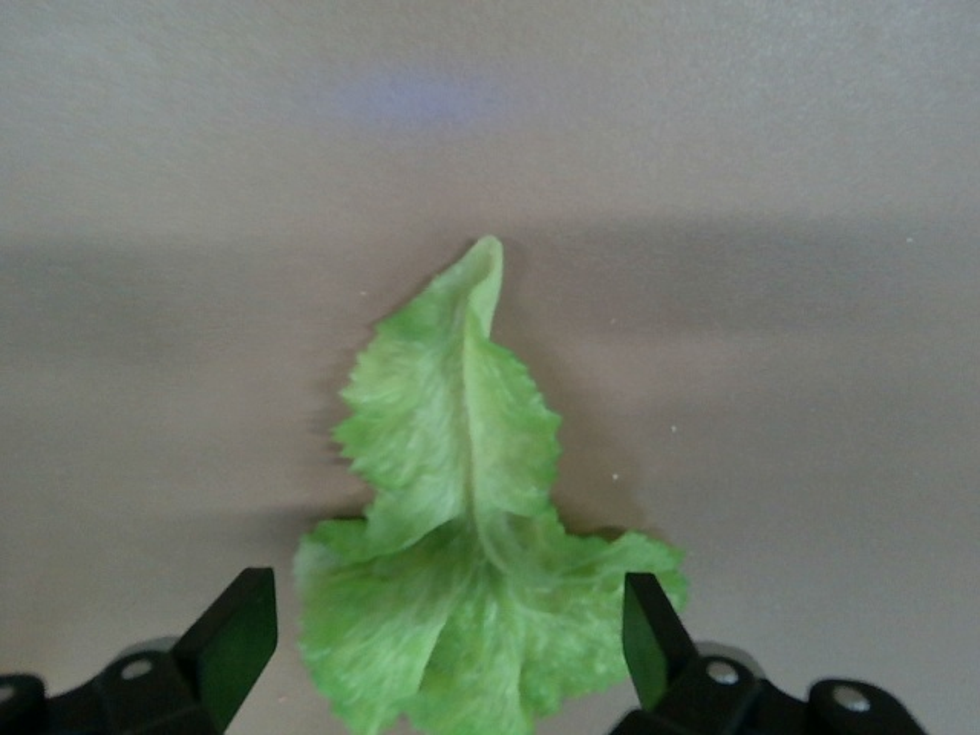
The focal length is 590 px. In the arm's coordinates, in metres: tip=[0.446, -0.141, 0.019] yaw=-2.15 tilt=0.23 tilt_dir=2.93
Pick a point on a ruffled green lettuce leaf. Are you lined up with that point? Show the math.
Ruffled green lettuce leaf: pixel (458, 536)
Spot straight below the gripper: (452, 550)
Gap right in the image ≈ 0.002 m
Gap up in the image ≈ 0.005 m
Image right, in the arm's axes = (cos(yaw), sin(yaw)) = (cos(-2.15), sin(-2.15)) = (-0.547, -0.837)
Image up, in the arm's axes = (-sin(yaw), cos(yaw)) = (0.837, -0.547)
Move = gap right × image right + gap up × image up = 0.002 × (-0.547, -0.837) + 0.005 × (0.837, -0.547) = (0.003, -0.004) m
Goal = tip + move = (0.446, -0.141) + (0.003, -0.004) = (0.449, -0.145) m
Length of the move = √(0.003² + (-0.004)²) = 0.005 m
Lined up (within 0.02 m)? 0.005 < 0.02, so yes
